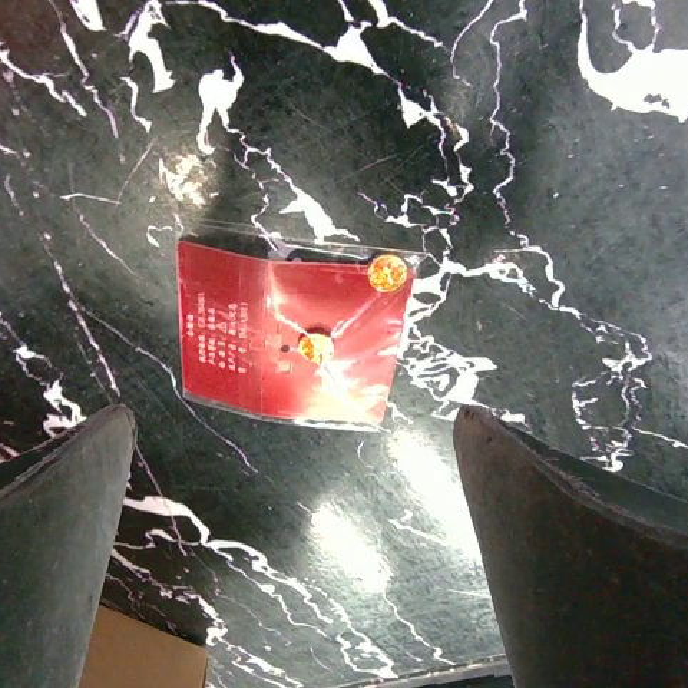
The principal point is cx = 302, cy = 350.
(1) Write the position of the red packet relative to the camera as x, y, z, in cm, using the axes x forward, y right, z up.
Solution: [17.1, -0.3, 0.7]
